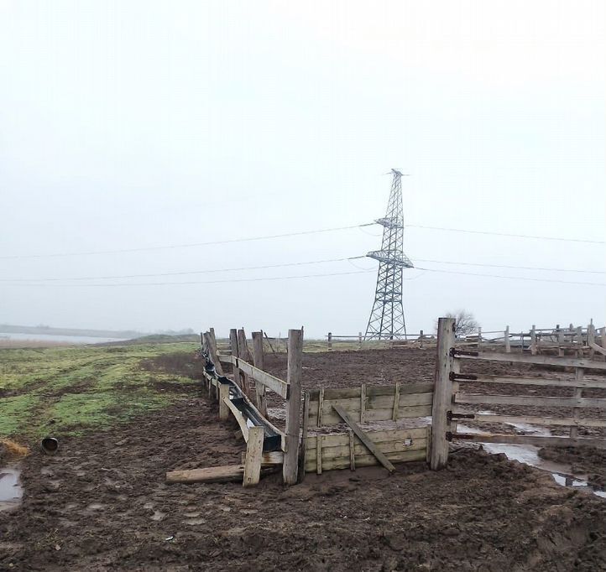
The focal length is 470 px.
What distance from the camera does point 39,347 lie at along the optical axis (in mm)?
41281

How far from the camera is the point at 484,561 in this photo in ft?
13.1

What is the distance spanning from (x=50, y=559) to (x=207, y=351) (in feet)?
36.9

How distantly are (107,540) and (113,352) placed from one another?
29.6m

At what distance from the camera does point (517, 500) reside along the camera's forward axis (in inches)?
199

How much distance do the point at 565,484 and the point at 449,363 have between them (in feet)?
6.48

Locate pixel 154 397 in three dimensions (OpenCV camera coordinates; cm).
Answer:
(-405, 304, 1284)

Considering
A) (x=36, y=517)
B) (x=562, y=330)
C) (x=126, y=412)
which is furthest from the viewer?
(x=562, y=330)

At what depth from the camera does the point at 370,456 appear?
20.8ft

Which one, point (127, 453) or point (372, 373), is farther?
point (372, 373)

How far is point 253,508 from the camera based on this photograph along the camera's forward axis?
5.15 metres

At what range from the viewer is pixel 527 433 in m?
8.85

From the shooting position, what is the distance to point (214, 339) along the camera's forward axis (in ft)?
48.2

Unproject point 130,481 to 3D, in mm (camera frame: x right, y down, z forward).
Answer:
(-2277, 2577, 6246)

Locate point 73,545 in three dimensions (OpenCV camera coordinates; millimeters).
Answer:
(-2087, 2362, 4301)

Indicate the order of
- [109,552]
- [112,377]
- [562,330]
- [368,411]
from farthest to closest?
[562,330] > [112,377] > [368,411] > [109,552]

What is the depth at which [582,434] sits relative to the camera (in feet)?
28.4

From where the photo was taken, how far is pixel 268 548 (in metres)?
4.19

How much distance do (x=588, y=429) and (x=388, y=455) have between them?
5.07 meters

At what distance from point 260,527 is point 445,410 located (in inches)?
120

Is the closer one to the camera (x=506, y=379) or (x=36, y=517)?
(x=36, y=517)

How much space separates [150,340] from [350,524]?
55.4 metres

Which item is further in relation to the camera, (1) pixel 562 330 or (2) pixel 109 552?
(1) pixel 562 330
